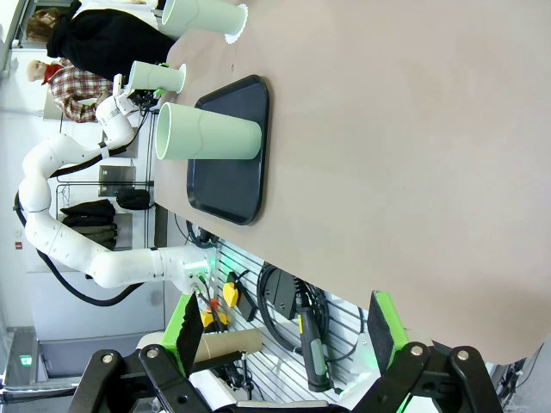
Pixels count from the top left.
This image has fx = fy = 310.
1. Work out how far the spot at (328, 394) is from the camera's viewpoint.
Around 58.4 cm.
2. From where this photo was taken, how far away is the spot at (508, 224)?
Around 21.1 cm.
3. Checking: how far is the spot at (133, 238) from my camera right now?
Around 417.0 cm.
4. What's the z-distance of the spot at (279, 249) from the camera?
Around 47.3 cm.
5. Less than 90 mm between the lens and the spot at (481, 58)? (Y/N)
N.
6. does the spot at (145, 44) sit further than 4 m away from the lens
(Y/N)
N.
